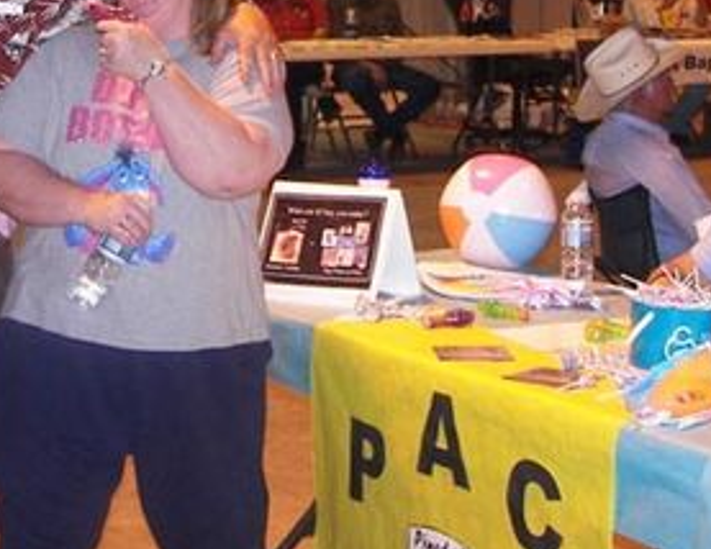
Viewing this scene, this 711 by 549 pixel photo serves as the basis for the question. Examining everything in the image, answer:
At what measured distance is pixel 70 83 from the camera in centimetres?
336

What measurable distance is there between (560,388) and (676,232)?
191cm

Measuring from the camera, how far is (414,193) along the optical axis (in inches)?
420

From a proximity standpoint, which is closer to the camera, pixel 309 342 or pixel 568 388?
pixel 568 388

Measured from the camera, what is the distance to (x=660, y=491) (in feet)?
9.54

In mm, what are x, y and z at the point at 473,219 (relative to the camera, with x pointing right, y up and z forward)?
(239, 112, 4231)

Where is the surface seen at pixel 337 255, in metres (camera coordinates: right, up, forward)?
(-0.03, 0.04, 3.97)

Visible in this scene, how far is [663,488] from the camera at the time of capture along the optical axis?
2.90 meters

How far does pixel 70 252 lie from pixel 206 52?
0.39m

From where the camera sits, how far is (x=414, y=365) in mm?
3398

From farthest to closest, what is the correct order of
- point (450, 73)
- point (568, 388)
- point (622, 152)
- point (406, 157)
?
point (450, 73) → point (406, 157) → point (622, 152) → point (568, 388)

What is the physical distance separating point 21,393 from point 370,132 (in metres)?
9.29

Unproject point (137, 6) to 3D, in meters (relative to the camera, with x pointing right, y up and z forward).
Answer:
(-0.35, 0.43, 3.38)

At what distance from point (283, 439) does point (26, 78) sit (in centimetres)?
248

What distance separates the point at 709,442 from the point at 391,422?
2.42 ft

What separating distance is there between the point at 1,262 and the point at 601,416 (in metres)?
1.21

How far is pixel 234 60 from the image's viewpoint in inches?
133

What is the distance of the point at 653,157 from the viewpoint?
4.92 metres

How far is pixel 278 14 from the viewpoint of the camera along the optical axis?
38.8 feet

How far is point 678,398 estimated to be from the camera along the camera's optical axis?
2985 mm

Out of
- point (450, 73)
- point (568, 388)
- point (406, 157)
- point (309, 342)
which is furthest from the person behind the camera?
point (450, 73)

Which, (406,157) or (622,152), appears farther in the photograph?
(406,157)

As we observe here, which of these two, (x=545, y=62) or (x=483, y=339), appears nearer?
(x=483, y=339)
